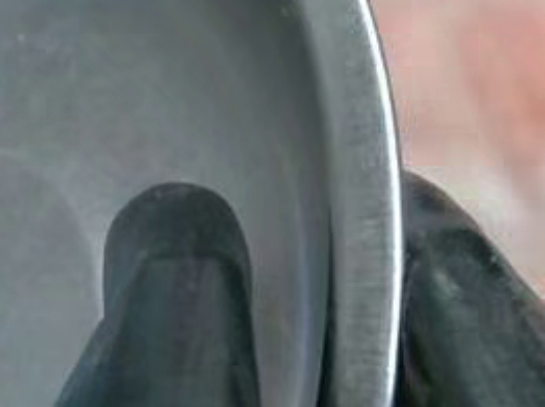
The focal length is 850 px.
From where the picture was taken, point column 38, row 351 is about 12.7 centimeters away.
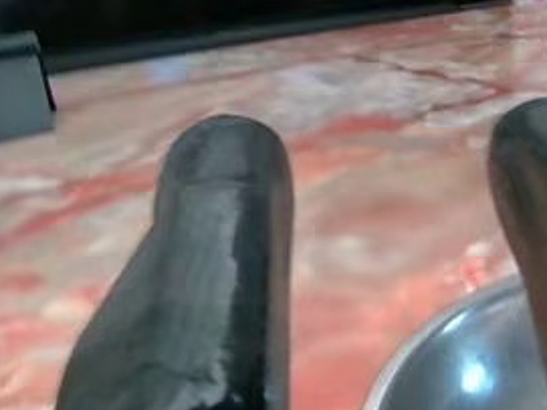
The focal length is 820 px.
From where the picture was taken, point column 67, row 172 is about 54.5 centimeters away.
